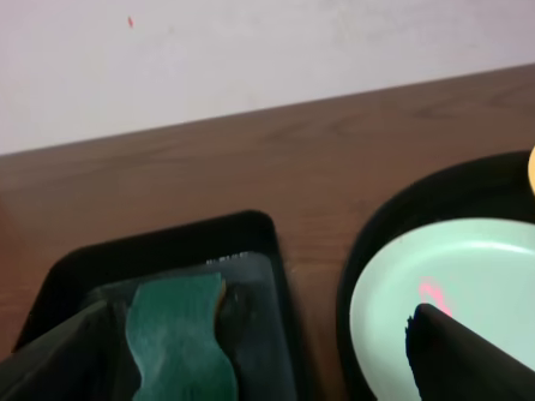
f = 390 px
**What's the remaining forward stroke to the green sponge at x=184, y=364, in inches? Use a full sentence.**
Along the gripper's pointing direction, the green sponge at x=184, y=364 lies ahead of the fingertips by 3.6 inches.

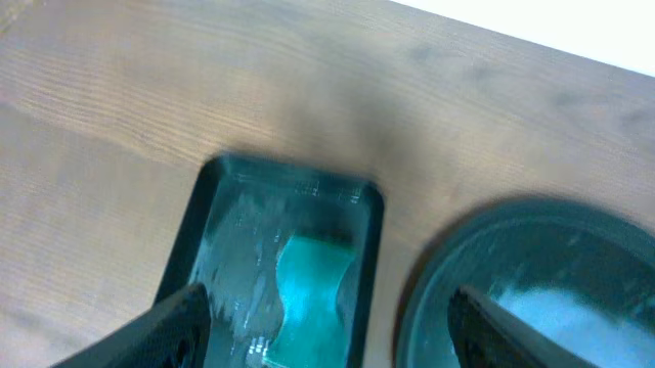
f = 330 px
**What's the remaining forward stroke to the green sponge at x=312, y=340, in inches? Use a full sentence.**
Along the gripper's pointing direction, the green sponge at x=312, y=340 lies ahead of the fingertips by 5.1 inches.

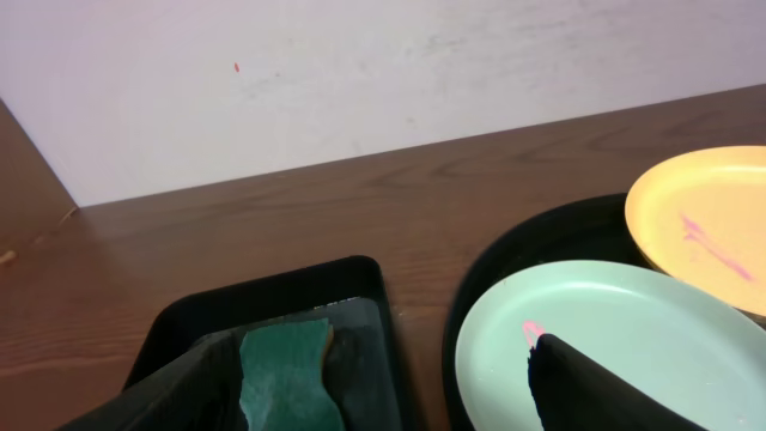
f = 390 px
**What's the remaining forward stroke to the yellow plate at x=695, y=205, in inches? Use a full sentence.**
Along the gripper's pointing direction, the yellow plate at x=695, y=205 lies ahead of the fingertips by 9.2 inches.

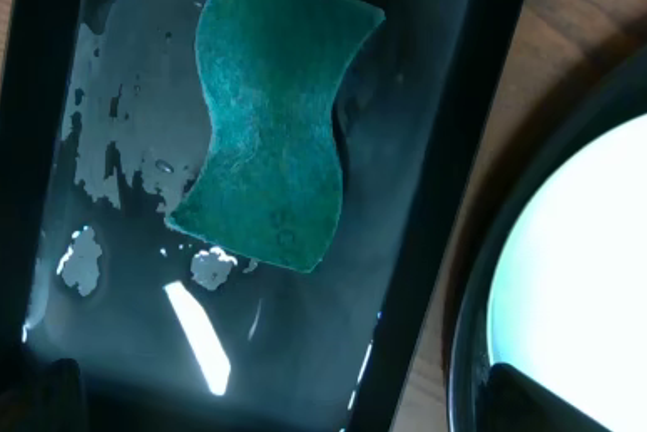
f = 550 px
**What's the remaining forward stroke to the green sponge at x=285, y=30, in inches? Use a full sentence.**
Along the gripper's pointing direction, the green sponge at x=285, y=30 lies ahead of the fingertips by 6.0 inches.

